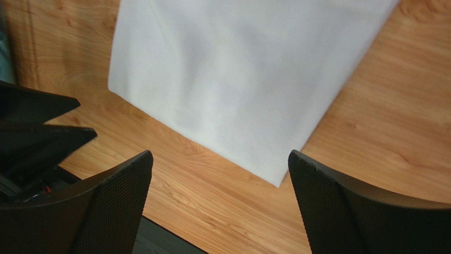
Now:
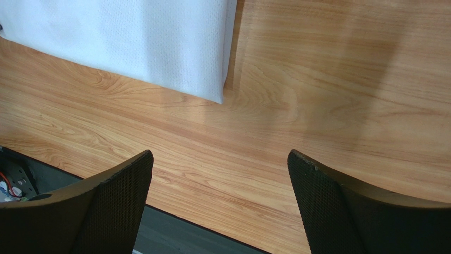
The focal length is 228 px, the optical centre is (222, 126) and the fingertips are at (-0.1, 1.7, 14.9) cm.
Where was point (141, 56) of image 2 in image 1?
[236, 148]
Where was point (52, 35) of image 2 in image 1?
[175, 117]
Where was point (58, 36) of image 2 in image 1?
[180, 119]
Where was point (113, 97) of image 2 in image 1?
[192, 162]
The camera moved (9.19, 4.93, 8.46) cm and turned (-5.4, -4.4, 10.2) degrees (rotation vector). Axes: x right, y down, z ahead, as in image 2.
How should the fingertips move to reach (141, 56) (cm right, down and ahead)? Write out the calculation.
Same point in image 1: (236, 148)
Lens distortion: small
Without the rotation = (236, 148) rotated by (5.4, 4.4, -10.2) degrees = (255, 122)
Shift in x = 255 - 141 = 114 px
Pixels from centre = 255 - 222 = 33 px
Depth = (focal length * move right - pixels from centre * move ahead) / shift = (228 * 9.19 - 33 * 8.46) / 114 = (2095.32 - 279.18) / 114 = 1816.14 / 114 = 15.9 cm
Right of the camera = (x - centre x) * depth / focal length = (141 - 222) * 15.9 / 228 = -5.6 cm
Down from the camera = (y - centre y) * depth / focal length = (56 - 126) * 15.9 / 228 = -4.9 cm
From the fingertips = (right, down, depth) - fingertips = (-5.6, -4.9, 15.9) - (-0.1, 1.7, 14.9) = (-5.5, -6.6, 1.0) cm
Between the fingers? no
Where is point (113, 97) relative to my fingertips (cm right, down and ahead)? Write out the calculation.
Same point in image 1: (192, 162)
Lens distortion: small
Without the rotation = (192, 162) rotated by (5.4, 4.4, -10.2) degrees = (215, 143)
Shift in x = 215 - 113 = 102 px
Pixels from centre = 215 - 222 = -7 px
Depth = (focal length * move right - pixels from centre * move ahead) / shift = (228 * 9.19 - (-7) * 8.46) / 102 = (2095.32 - (-59.22)) / 102 = 2154.54 / 102 = 21.1 cm
Right of the camera = (x - centre x) * depth / focal length = (113 - 222) * 21.1 / 228 = -10.1 cm
Down from the camera = (y - centre y) * depth / focal length = (97 - 126) * 21.1 / 228 = -2.7 cm
From the fingertips = (right, down, depth) - fingertips = (-10.1, -2.7, 21.1) - (-0.1, 1.7, 14.9) = (-10.0, -4.4, 6.2) cm
Between the fingers? no
